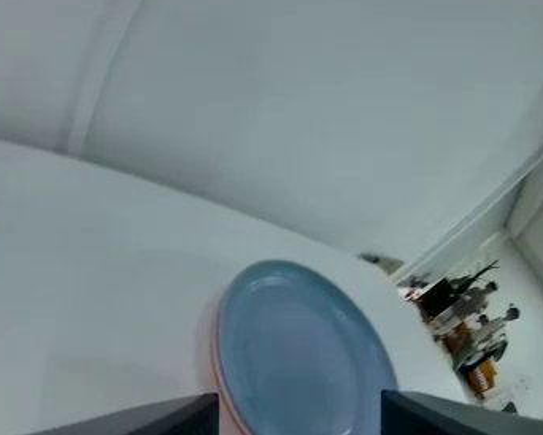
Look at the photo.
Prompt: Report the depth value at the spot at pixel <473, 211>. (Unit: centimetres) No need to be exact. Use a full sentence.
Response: Looking through the camera, the spot at pixel <473, 211> is about 130 cm away.

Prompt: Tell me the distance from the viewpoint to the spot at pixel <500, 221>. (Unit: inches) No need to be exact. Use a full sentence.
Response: Relative to the camera, the spot at pixel <500, 221> sits at a depth of 110 in.

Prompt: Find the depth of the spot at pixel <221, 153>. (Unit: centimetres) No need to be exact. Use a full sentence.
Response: From the lens, the spot at pixel <221, 153> is about 45 cm away.

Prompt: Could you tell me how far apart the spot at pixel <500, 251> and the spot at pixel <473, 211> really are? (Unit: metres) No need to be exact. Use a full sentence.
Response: A string stretched from the spot at pixel <500, 251> to the spot at pixel <473, 211> would measure 3.55 m.

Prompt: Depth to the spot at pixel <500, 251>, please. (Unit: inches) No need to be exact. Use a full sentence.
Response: Along the camera's viewing axis, the spot at pixel <500, 251> is 129 in out.

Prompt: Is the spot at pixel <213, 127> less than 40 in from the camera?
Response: yes

